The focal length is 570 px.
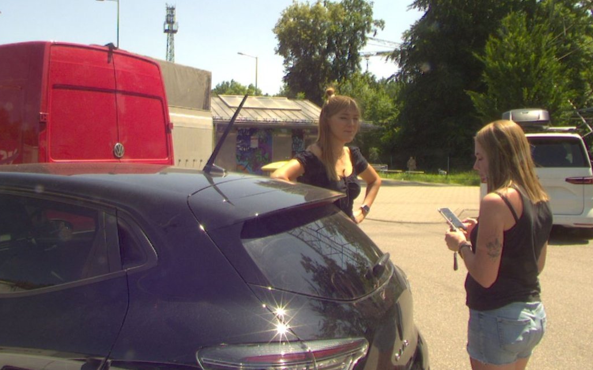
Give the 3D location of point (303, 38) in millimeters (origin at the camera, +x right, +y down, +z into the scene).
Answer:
(623, -15321, 61344)

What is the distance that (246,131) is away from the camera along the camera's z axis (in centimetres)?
2939

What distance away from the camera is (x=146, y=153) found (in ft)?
18.6

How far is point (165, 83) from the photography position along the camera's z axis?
613 cm

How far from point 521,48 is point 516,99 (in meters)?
2.72

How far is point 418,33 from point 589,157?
1741 inches

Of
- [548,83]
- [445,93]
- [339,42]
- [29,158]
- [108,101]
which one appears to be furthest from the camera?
[339,42]

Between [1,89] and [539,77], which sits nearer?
[1,89]

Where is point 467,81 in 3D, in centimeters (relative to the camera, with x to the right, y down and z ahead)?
(1532, -918, 5412)

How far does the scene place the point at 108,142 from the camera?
5.20 meters

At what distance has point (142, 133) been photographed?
564 cm

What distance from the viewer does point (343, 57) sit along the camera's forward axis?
63.3 m

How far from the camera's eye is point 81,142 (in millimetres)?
4931

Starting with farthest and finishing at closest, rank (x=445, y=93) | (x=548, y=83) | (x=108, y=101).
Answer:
(x=445, y=93) > (x=548, y=83) > (x=108, y=101)

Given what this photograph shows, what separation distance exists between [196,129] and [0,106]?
14.2ft

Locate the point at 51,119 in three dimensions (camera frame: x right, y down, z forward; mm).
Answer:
(-2133, -539, 4659)

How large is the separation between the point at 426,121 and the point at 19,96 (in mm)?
51983

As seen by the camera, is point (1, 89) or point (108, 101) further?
point (108, 101)

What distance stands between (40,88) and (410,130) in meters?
51.2

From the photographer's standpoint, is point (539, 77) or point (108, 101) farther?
point (539, 77)

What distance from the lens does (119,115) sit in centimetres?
535

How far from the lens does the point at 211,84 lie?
9.43 metres

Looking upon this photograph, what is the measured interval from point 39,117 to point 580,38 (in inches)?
2256
